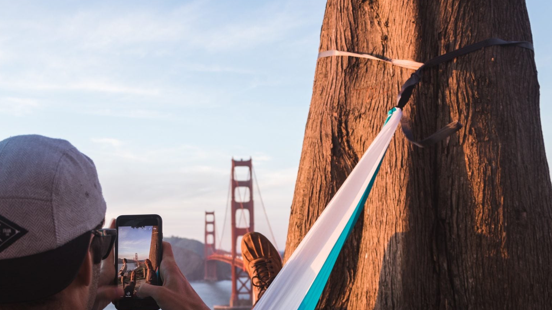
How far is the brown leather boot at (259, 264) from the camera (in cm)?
230.1
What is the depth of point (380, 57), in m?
2.021
